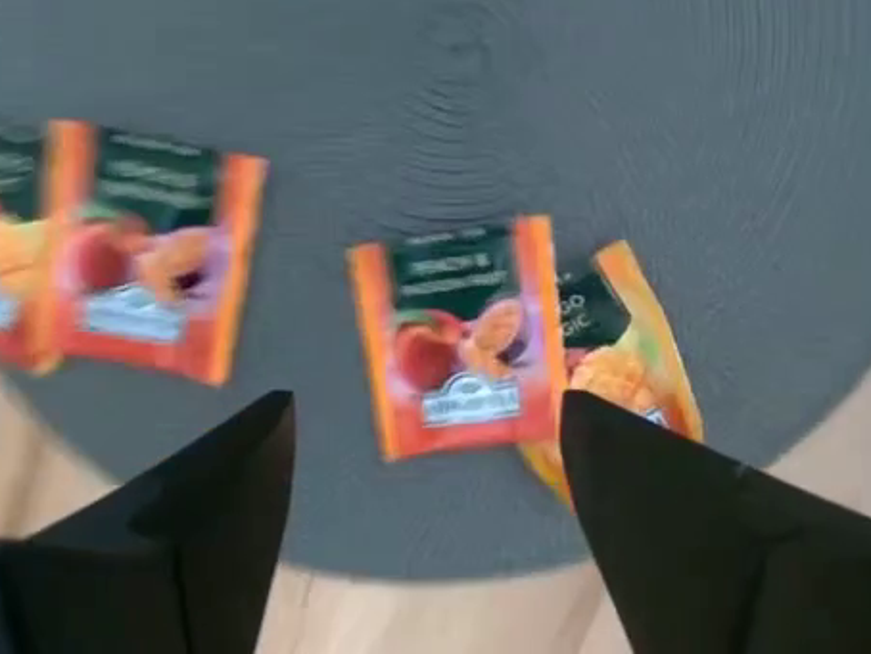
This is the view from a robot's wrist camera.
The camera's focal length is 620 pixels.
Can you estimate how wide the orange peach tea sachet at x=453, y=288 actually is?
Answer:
2.6in
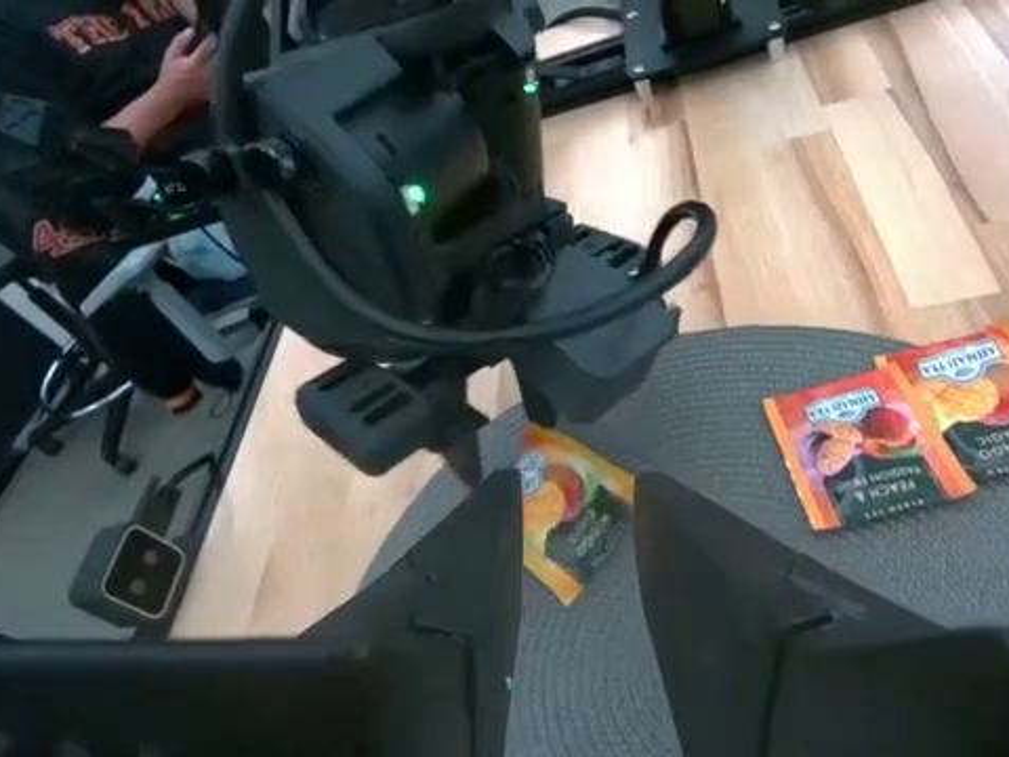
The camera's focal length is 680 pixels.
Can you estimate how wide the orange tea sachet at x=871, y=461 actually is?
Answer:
2.5in
